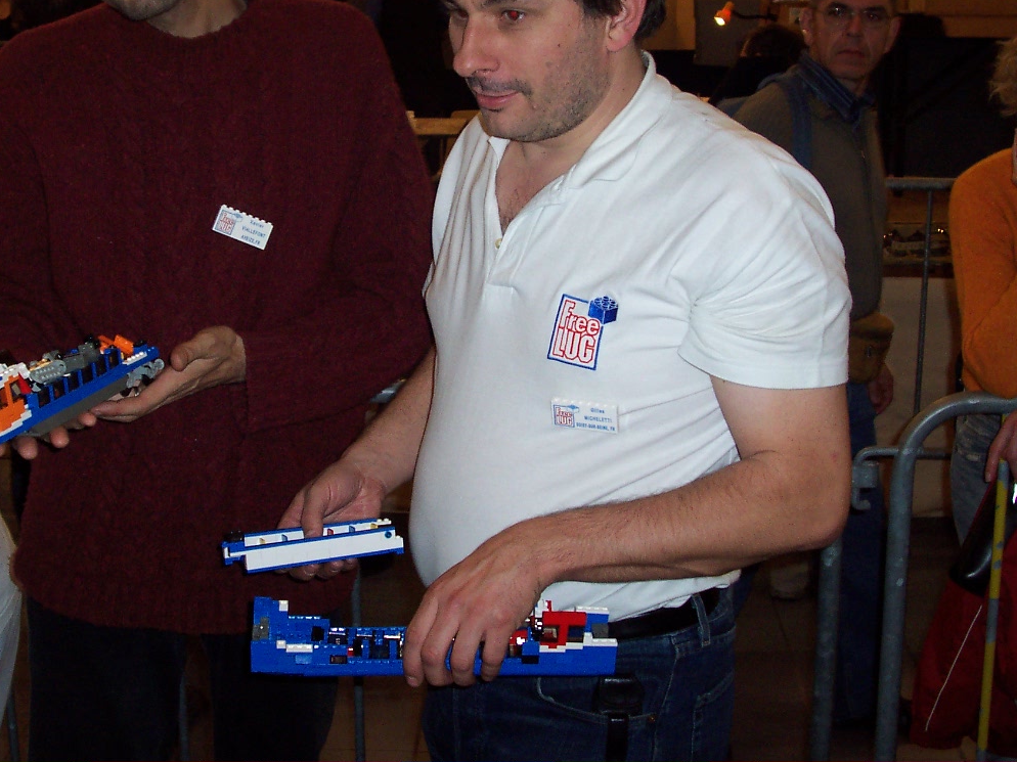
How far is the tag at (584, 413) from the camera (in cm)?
153.0
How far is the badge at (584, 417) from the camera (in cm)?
153.0
